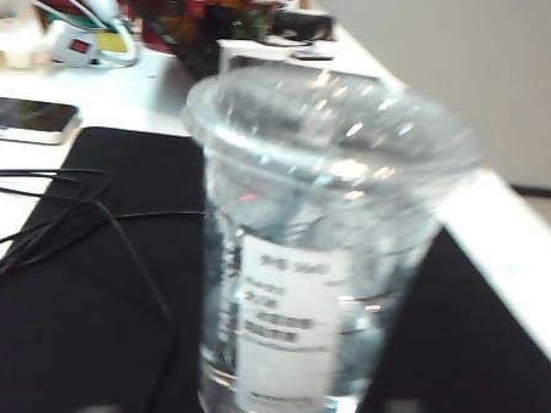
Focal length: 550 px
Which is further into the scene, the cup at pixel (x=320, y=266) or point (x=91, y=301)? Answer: Point (x=91, y=301).
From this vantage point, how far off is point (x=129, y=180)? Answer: 15.4 inches.
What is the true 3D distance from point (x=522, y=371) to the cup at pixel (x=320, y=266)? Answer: 6.5 inches.
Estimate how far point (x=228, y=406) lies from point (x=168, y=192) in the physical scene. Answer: 8.2 inches.
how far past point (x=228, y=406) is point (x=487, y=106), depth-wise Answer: 72.2 inches.
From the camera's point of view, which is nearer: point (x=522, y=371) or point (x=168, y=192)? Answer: Point (x=522, y=371).
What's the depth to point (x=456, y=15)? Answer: 73.5 inches.
